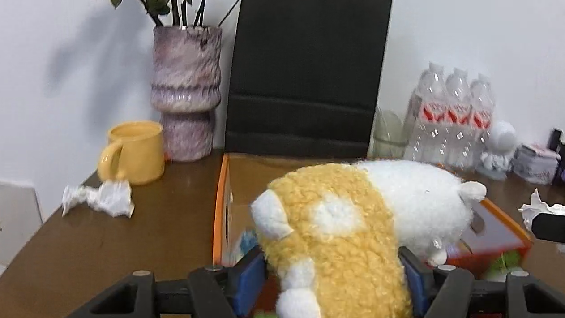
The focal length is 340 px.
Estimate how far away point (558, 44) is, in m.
0.685
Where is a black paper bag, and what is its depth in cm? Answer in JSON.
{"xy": [307, 72], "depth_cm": 53.6}
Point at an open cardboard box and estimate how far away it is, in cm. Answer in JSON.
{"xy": [220, 202], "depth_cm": 30.9}
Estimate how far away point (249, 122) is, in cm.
54.7
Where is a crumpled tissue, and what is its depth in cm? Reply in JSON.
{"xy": [99, 198], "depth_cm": 37.1}
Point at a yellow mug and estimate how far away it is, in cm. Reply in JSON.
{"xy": [134, 153], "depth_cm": 43.7}
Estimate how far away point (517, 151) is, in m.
0.776
